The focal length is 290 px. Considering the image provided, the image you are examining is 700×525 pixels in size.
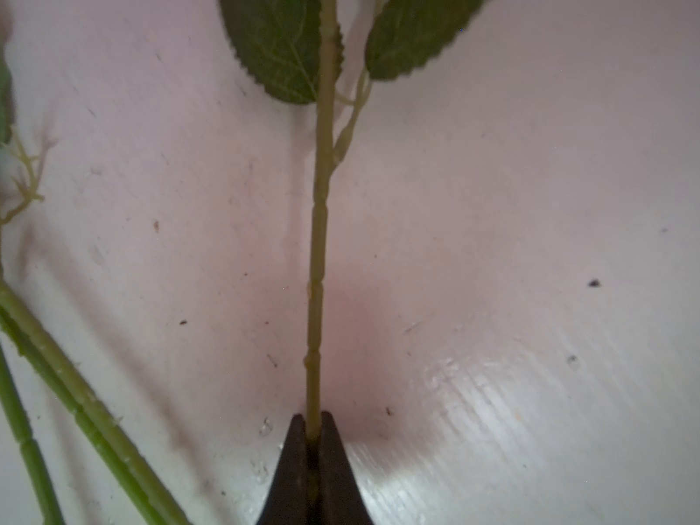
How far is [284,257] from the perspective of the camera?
3.70 inches

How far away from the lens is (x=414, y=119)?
3.62 inches

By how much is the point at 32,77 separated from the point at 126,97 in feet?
0.127

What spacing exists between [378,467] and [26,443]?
4.71 inches

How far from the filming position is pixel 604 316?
95mm

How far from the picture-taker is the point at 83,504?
9.8 cm

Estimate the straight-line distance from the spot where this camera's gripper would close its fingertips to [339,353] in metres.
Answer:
0.025

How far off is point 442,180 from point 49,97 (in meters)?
0.138

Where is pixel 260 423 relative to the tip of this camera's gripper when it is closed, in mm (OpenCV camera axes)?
(-16, 1, 4)

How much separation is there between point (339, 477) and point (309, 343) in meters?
0.037

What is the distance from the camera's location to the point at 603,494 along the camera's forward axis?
0.098 metres

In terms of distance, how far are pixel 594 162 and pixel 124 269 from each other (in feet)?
0.490

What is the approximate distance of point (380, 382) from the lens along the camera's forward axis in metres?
0.097

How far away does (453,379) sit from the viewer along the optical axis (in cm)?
9.7

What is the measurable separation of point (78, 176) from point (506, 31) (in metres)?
0.144

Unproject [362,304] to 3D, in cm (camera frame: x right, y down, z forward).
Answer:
(0.3, 1.3, 9.5)

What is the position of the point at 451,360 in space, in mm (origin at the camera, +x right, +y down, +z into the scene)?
(30, 28, 96)

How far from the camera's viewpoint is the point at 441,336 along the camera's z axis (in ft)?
0.314

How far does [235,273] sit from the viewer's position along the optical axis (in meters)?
0.094

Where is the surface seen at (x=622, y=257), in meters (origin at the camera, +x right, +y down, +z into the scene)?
(0.075, -0.001, 0.094)

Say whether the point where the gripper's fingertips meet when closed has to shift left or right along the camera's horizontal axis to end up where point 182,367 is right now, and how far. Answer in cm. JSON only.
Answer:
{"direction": "left", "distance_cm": 4.4}

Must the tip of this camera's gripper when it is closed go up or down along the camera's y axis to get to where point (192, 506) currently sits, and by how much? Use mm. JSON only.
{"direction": "down", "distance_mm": 32}
